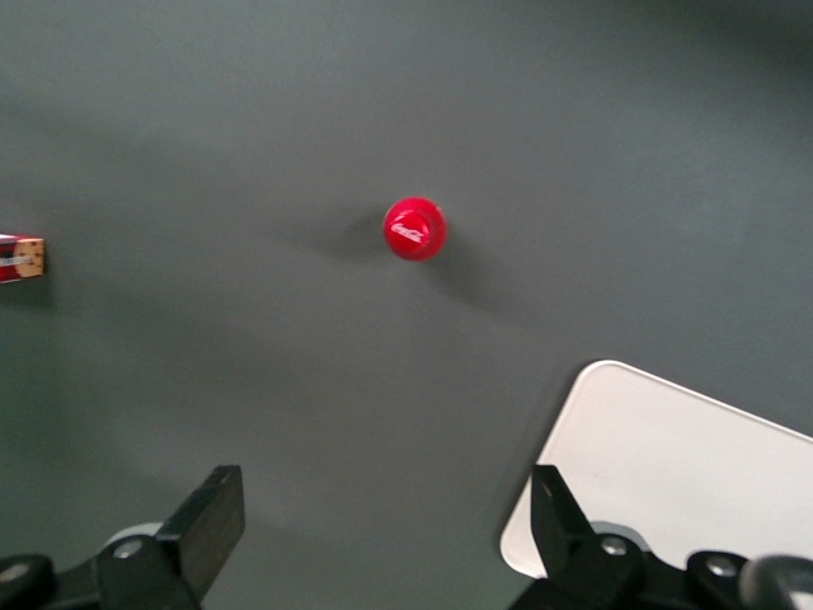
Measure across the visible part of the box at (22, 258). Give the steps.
Actual size ~ 4.4 cm
Endpoints: (22, 237), (22, 278)
Apparent size = 278 - 237 = 41 px
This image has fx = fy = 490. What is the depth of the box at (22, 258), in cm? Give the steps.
Distance = focal length * actual size / apparent size = 490 * 4.4 / 41 = 52.6 cm
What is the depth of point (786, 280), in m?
0.508
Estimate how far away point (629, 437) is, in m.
0.537
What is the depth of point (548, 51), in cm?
48.2
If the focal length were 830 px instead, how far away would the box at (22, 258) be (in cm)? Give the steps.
Distance = focal length * actual size / apparent size = 830 * 4.4 / 41 = 89.1 cm
